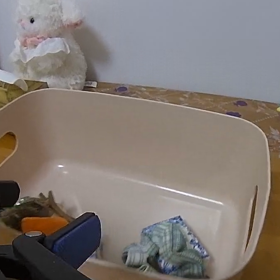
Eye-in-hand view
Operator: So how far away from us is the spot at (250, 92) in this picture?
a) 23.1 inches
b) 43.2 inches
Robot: a
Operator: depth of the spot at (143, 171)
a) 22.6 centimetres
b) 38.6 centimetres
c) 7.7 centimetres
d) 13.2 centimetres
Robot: b
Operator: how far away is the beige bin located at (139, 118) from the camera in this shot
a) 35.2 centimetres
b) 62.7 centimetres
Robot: a
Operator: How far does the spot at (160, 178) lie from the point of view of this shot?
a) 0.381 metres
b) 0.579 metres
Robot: a
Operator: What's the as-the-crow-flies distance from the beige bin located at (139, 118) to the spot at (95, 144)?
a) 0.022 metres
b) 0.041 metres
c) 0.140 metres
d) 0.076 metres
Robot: d
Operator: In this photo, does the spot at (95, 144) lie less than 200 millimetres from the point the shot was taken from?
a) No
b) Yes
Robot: a
